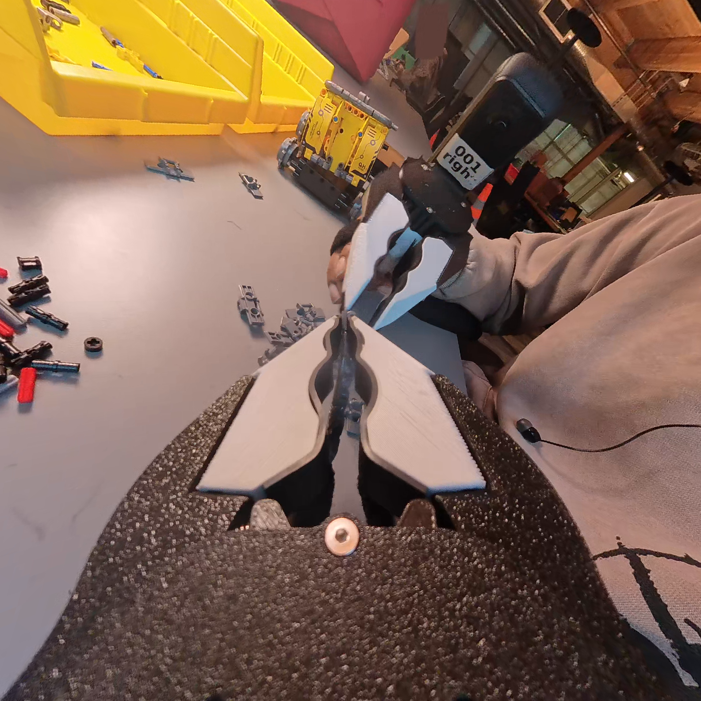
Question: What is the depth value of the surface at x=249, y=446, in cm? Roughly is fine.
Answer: 7

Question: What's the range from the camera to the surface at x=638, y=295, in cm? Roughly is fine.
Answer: 26

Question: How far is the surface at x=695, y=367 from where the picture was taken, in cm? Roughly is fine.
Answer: 20

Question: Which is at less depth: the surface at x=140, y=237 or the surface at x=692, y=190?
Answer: surface at x=140, y=237

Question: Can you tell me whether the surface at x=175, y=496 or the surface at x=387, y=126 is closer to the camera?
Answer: surface at x=175, y=496

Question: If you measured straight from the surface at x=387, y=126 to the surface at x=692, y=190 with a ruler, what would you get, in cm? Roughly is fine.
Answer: 636

